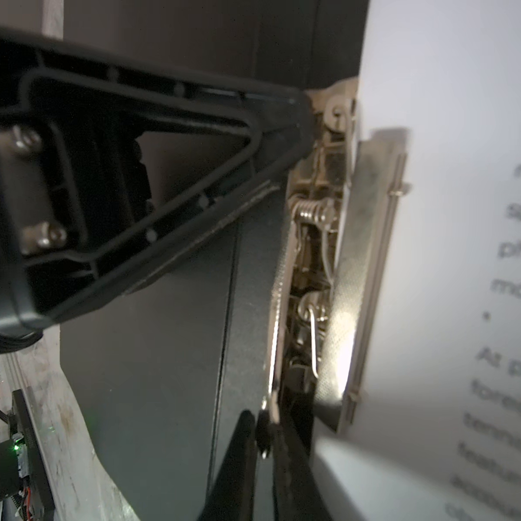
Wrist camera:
Distance and direction, both horizontal and vertical, from the gripper's aim to the metal spine clip seen at (351, 252)?
Approximately 2.2 cm to the right and 5.7 cm up.
Say the depth of the metal spine clip seen at (351, 252).
Maybe 7.0 cm.
